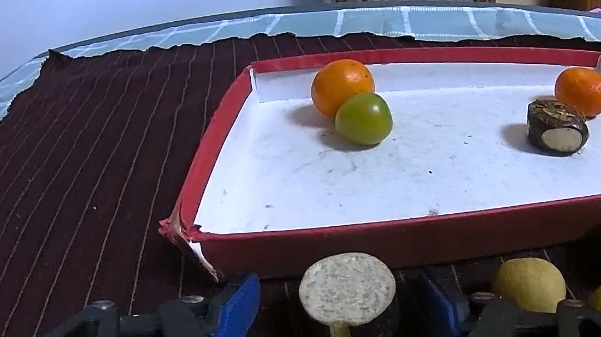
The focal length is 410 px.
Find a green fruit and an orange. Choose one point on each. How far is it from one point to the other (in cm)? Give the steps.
Green fruit: pixel (364, 119), depth ≈ 23.8 cm
Orange: pixel (340, 79), depth ≈ 25.7 cm
Offset in the image plane ≈ 3.2 cm
Depth offset = 25.7 - 23.8 = 1.9 cm
Total distance = sqrt(offset in the image plane^2 + depth offset^2) = sqrt(3.2^2 + 1.9^2) = 3.7 cm
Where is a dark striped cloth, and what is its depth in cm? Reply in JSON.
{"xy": [42, 225], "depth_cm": 21.2}
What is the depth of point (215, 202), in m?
0.195
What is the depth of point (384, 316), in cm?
11.9
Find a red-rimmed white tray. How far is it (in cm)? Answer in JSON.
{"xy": [276, 195], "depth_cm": 21.9}
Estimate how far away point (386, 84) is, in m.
0.314
